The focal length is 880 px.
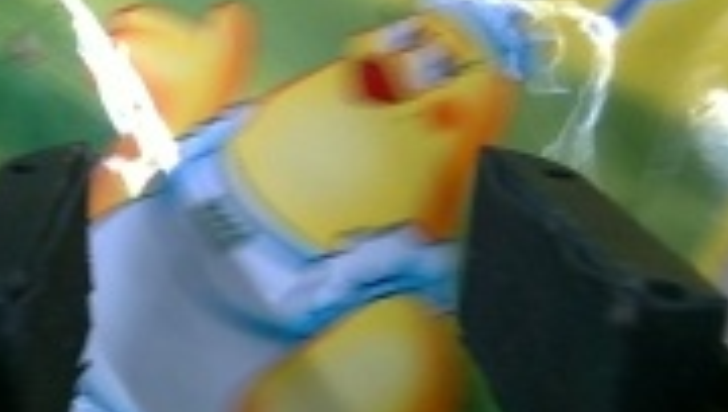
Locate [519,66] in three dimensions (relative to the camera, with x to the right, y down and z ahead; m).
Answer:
(0.021, -0.019, 0.127)

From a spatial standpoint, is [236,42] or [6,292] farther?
[236,42]

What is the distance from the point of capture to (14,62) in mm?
128

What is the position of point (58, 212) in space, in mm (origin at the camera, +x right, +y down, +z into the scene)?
(-30, 1, 82)

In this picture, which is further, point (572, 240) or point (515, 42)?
point (515, 42)

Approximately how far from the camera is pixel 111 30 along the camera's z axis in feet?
0.420

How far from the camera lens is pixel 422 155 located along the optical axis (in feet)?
0.410

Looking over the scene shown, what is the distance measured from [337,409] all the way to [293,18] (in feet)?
0.182

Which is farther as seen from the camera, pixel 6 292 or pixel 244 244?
pixel 244 244

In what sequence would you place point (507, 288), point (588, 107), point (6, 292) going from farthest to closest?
point (588, 107)
point (507, 288)
point (6, 292)

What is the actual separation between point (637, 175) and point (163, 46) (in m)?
0.066

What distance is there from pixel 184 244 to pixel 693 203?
0.211 ft

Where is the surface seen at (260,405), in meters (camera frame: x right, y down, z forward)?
(-0.014, 0.027, 0.120)

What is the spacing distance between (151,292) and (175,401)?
17 millimetres

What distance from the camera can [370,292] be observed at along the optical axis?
0.391 ft

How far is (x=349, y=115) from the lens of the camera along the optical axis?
12.6 cm

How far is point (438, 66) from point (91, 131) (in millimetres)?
51

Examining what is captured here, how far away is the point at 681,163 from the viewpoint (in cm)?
12.0

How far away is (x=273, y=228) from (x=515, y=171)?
0.043 metres

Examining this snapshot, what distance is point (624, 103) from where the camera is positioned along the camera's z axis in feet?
0.408

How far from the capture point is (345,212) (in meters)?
0.123

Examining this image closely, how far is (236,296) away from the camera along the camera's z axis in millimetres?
121

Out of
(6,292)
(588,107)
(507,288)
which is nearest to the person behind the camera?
(6,292)
